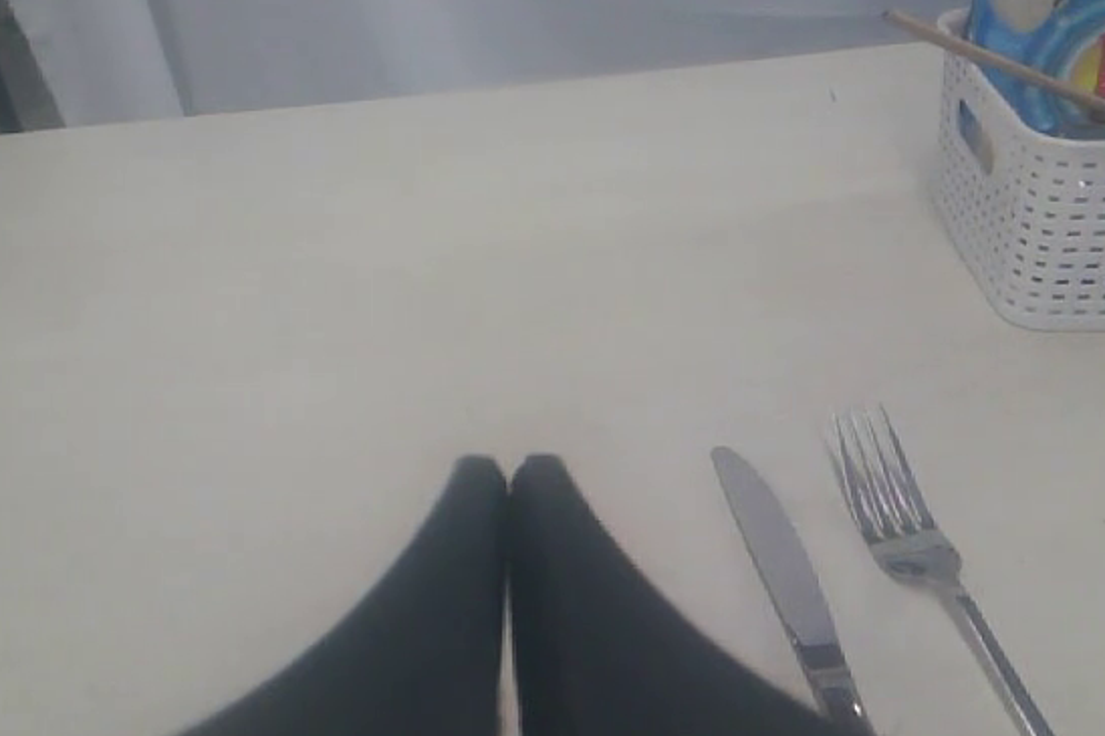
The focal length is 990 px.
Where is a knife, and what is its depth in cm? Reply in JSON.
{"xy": [793, 581], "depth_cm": 32.0}
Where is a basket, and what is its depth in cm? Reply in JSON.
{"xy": [1061, 214], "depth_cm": 38.6}
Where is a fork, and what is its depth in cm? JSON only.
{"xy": [932, 559], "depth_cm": 32.2}
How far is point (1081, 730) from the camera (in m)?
0.276
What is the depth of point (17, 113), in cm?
101.8
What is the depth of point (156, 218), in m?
0.573
